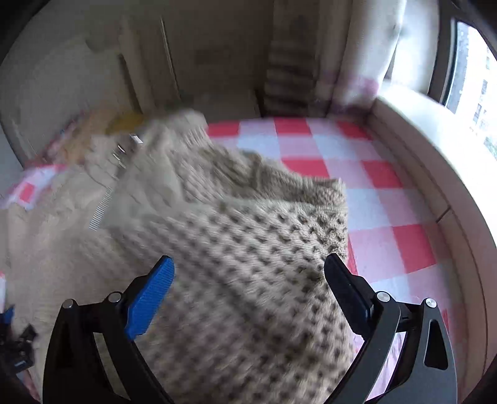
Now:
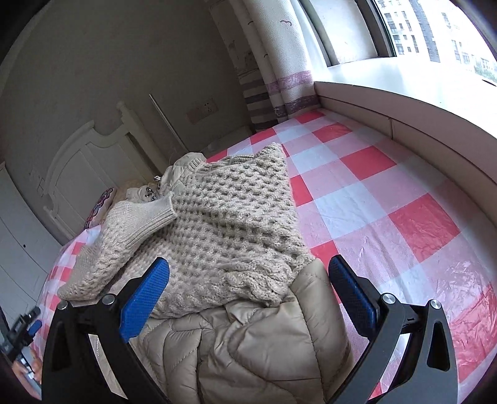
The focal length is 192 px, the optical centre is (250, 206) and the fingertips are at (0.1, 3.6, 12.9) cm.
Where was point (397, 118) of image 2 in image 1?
[457, 216]
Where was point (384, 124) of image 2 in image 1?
[437, 203]
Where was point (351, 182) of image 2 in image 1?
[399, 273]
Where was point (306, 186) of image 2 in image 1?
[354, 259]
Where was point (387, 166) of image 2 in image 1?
[429, 262]
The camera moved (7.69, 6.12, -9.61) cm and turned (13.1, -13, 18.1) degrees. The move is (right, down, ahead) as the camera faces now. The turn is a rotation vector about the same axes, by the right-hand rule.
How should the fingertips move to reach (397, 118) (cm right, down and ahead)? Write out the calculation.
Same point in image 1: (457, 216)
Lens distortion: too large to triangulate
Estimated depth ≈ 15.9 cm
Right of the camera ≈ 17.4 cm
Down from the camera ≈ -10.3 cm
From the fingertips = (right, down, depth) - fingertips = (17.4, -10.3, 15.9) - (0.1, 3.6, 12.9) = (17.3, -13.9, 3.0) cm
Is that point where the fingertips would close? no
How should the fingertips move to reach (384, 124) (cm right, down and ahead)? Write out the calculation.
Same point in image 1: (437, 203)
Lens distortion: too large to triangulate
Estimated depth ≈ 19.0 cm
Right of the camera ≈ 17.7 cm
Down from the camera ≈ -10.8 cm
From the fingertips = (right, down, depth) - fingertips = (17.7, -10.8, 19.0) - (0.1, 3.6, 12.9) = (17.6, -14.4, 6.1) cm
Is that point where the fingertips would close? no
